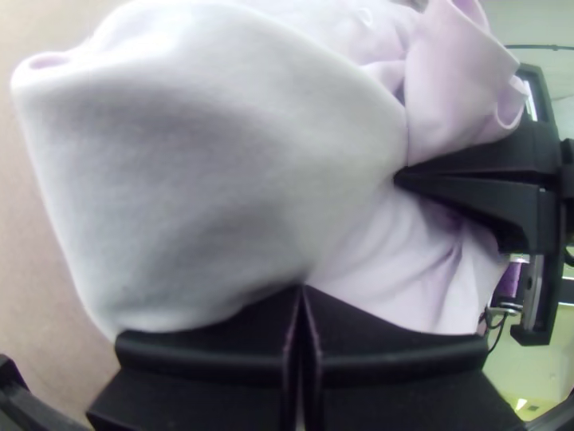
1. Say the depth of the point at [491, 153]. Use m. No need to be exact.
0.10 m
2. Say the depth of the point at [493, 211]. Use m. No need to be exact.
0.10 m
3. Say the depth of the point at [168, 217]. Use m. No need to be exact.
0.06 m
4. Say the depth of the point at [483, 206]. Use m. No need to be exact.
0.10 m
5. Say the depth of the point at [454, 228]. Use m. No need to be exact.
0.14 m
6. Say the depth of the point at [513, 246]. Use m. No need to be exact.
0.11 m
